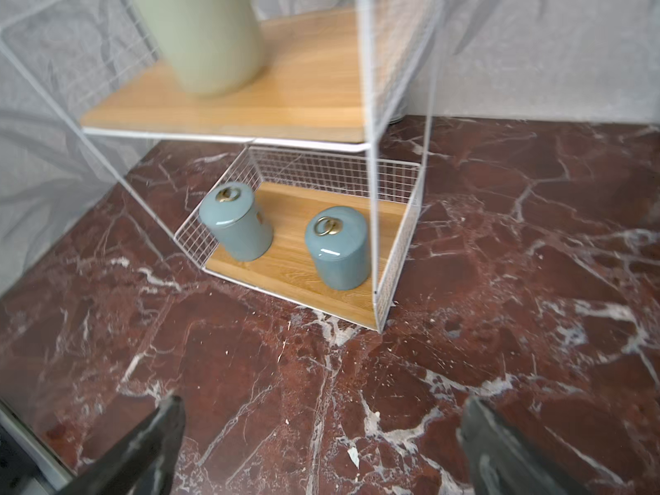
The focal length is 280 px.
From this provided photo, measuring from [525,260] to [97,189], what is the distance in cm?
90.0

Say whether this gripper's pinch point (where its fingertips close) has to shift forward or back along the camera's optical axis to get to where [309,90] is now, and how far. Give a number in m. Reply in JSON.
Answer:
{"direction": "forward", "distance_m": 0.091}

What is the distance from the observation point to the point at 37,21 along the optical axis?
0.53 metres

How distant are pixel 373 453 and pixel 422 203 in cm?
32.5

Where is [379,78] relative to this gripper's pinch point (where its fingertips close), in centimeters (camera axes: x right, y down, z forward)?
(3.1, -14.3, 6.9)

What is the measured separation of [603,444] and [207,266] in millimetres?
503

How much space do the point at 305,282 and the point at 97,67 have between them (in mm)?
710

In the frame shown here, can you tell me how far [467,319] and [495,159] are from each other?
27.7cm

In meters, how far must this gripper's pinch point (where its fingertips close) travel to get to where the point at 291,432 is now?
0.25

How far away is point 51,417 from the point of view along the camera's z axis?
36.1 centimetres

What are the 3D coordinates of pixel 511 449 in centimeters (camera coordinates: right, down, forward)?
(4.6, 4.8, 7.2)

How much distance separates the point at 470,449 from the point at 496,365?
25.7 centimetres

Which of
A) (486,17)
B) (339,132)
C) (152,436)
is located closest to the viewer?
(152,436)

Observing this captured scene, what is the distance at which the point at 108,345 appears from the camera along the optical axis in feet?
1.34

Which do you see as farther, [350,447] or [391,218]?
[391,218]

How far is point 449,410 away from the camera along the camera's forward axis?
0.944ft

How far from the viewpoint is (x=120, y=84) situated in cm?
67.9

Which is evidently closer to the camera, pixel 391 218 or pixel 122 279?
pixel 391 218

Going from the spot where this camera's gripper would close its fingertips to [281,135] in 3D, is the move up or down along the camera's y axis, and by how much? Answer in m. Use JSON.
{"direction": "up", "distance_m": 0.116}

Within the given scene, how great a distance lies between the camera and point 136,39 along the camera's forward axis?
690 mm

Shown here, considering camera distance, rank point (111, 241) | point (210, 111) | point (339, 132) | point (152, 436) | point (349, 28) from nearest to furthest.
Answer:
point (152, 436), point (339, 132), point (210, 111), point (349, 28), point (111, 241)

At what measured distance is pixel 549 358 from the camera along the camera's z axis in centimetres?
29.8

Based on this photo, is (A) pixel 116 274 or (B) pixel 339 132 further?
(A) pixel 116 274

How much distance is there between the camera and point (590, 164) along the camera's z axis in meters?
0.43

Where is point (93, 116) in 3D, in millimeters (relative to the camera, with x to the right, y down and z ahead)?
(-223, -115, 256)

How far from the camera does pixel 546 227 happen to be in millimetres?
382

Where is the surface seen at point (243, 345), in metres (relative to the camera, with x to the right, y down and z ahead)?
(-0.116, 0.123, 0.368)
